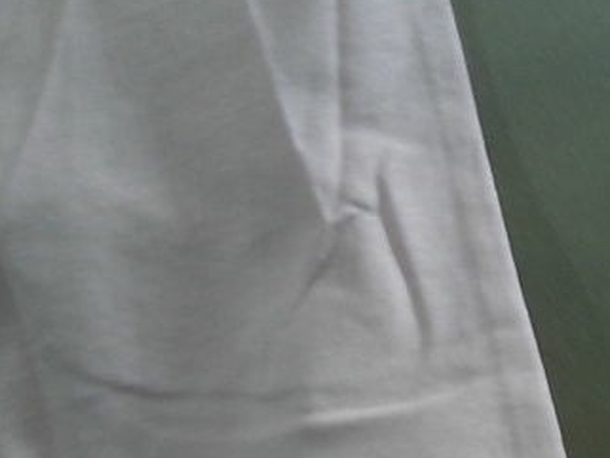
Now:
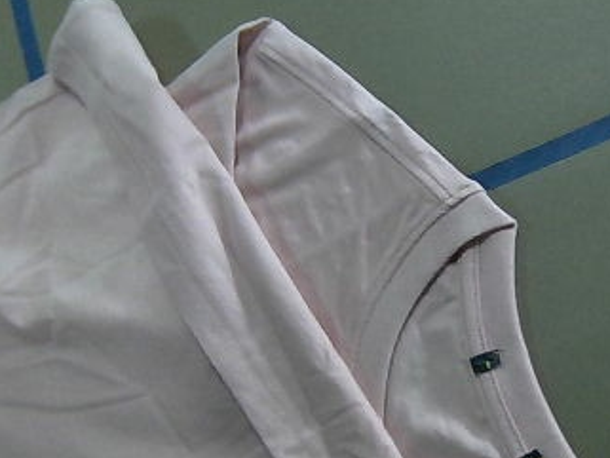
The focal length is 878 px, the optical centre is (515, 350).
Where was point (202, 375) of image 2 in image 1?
out of view
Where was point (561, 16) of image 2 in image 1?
out of view
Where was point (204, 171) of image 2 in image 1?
out of view
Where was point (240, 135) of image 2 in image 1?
out of view
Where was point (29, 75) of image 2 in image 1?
out of view
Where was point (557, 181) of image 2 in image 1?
out of view
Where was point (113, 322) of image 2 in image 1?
out of view
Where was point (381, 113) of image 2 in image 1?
out of view
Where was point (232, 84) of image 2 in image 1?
out of view
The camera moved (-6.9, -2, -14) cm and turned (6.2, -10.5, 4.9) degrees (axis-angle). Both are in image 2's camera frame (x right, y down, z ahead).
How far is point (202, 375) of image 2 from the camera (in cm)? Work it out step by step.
In image 1: out of view, so can't triangulate
Depth by eye ≈ 39.4 cm
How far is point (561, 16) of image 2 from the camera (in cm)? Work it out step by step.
In image 1: out of view, so can't triangulate
Depth by eye ≈ 37.6 cm
